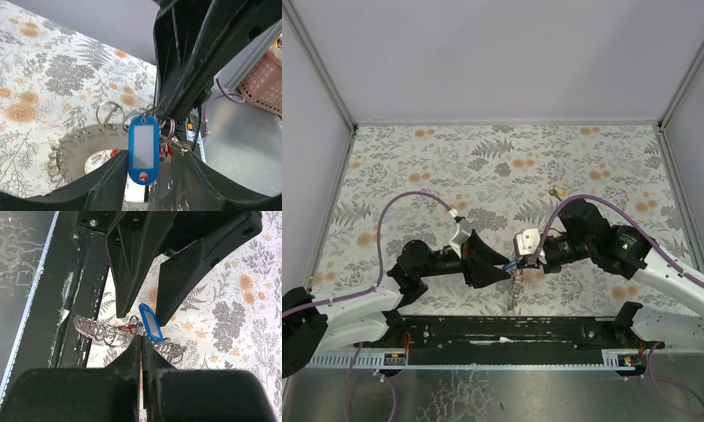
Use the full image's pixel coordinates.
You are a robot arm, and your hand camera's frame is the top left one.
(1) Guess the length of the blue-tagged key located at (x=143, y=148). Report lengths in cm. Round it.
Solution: 5 cm.
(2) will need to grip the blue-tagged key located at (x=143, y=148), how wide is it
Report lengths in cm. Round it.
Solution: 2 cm.
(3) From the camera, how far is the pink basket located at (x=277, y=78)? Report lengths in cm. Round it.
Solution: 69 cm.
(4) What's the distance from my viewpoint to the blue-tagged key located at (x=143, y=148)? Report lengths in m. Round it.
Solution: 0.14 m.
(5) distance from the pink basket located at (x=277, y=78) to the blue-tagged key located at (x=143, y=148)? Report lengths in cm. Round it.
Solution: 71 cm.
